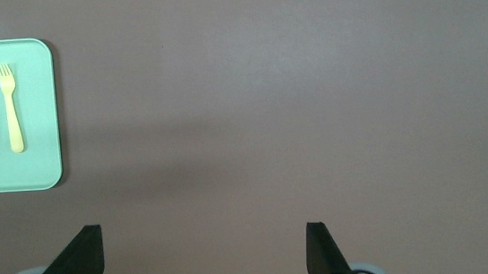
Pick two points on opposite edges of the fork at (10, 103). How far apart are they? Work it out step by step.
Actual span ≈ 15.9 cm
Opposite edges: (3, 63), (20, 152)
Span in the image = √((20 − 3)² + (152 − 63)²) = 91 px
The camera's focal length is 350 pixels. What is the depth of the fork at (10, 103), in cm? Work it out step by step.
Distance = focal length × actual span / span in the image = 350 × 15.9 / 91 = 61.2 cm
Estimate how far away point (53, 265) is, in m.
0.116
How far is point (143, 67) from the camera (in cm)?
60.5
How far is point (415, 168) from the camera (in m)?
0.616
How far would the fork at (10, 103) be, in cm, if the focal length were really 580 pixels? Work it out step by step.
Distance = focal length × actual span / span in the image = 580 × 15.9 / 91 = 101.3 cm
